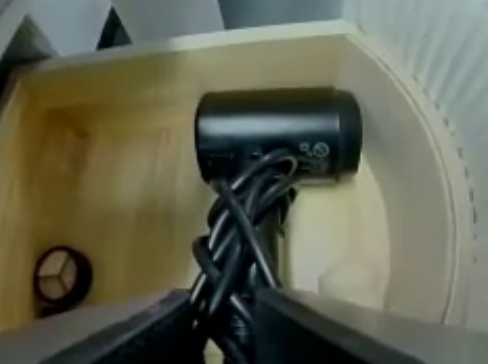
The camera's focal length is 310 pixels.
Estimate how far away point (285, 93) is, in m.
0.228
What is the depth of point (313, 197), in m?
0.256
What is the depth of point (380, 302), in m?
0.202
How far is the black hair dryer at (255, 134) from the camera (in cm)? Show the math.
Real size ≈ 11.7 cm
Opposite edges: (195, 136), (361, 133)
Size in pixels = √((361 - 195)² + (136 - 133)²) = 166 px
Distance = focal length × real size / size in pixels = 310 × 11.7 / 166 = 21.8 cm
